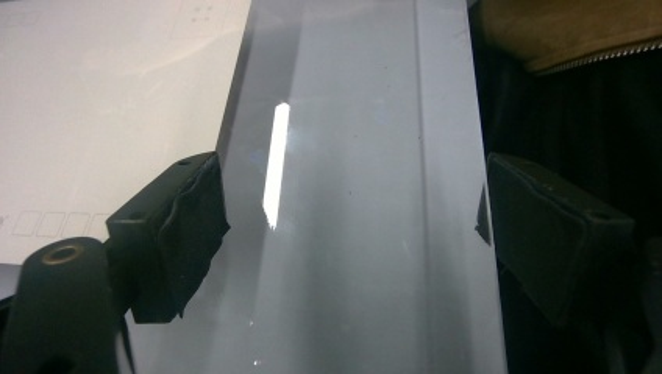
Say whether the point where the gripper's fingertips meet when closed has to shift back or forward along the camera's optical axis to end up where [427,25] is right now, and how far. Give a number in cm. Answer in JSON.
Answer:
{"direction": "forward", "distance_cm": 5.9}

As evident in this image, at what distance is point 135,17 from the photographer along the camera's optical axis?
0.634ft

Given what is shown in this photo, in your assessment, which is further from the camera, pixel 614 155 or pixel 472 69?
pixel 614 155

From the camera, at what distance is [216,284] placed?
12.6 cm

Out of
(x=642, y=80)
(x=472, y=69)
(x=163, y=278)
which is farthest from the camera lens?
(x=642, y=80)

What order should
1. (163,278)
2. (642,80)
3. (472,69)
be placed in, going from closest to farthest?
(163,278)
(472,69)
(642,80)

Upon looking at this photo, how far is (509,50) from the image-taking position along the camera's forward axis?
0.236 m

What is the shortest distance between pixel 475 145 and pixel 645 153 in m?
0.101

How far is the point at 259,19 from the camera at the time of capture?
183mm

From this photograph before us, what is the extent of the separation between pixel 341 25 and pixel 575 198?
13.8cm

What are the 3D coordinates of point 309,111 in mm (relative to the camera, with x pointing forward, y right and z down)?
(156, -10, -35)

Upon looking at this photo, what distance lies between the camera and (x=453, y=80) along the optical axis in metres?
0.153

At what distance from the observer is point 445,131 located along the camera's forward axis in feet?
0.472

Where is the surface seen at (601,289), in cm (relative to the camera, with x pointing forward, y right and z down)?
(7.2, 5.8, 2.2)

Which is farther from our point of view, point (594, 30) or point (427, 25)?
point (594, 30)

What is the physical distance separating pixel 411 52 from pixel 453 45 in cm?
2.0

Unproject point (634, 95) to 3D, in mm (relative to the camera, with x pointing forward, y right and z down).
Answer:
(176, 159, -48)

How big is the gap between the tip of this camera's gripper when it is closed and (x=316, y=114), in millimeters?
56

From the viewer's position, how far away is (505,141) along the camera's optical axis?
22.1 cm

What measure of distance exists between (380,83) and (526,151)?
0.117 meters

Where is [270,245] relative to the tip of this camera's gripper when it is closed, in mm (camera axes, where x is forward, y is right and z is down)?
(23, -28, 27)

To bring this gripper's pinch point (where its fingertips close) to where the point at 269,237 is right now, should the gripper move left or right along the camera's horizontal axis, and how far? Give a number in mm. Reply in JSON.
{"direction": "left", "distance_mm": 29}

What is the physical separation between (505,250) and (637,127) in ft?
0.461

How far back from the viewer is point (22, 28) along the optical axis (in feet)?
0.650

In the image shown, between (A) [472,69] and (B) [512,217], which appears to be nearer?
(B) [512,217]

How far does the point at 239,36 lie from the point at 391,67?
0.269 feet

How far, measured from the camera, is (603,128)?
0.184 m
